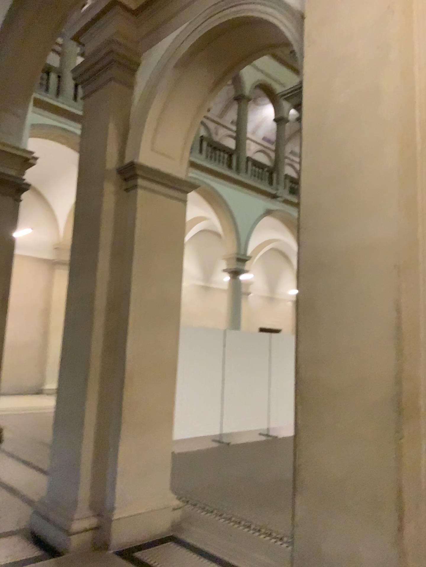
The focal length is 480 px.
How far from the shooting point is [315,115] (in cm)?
253

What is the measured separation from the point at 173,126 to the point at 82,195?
41.3 inches

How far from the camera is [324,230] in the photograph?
94.1 inches

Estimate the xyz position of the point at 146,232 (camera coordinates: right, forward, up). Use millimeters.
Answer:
(-601, 4238, 440)

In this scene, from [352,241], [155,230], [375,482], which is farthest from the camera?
[155,230]

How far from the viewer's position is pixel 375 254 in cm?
218

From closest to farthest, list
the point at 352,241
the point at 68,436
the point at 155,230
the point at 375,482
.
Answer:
the point at 375,482 → the point at 352,241 → the point at 68,436 → the point at 155,230

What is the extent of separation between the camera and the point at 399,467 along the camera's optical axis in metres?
2.03

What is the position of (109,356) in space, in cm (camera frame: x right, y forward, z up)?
(-89, 403, -64)

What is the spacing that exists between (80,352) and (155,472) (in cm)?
122

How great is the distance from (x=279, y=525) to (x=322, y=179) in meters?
3.25

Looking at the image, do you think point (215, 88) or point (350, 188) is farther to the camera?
point (215, 88)

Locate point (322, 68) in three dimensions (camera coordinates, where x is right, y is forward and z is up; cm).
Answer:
(58, 255, 114)

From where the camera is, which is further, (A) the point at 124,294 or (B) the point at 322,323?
(A) the point at 124,294

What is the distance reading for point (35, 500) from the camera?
4121 millimetres

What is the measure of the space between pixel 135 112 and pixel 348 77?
7.65 feet

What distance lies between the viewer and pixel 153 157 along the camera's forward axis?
428 cm

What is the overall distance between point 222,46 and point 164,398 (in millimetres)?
2995

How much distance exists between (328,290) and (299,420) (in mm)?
660

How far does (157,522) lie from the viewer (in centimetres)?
398

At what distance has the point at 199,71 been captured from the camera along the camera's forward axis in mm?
4113

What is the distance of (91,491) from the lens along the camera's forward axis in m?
3.85

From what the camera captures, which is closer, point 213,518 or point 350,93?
point 350,93
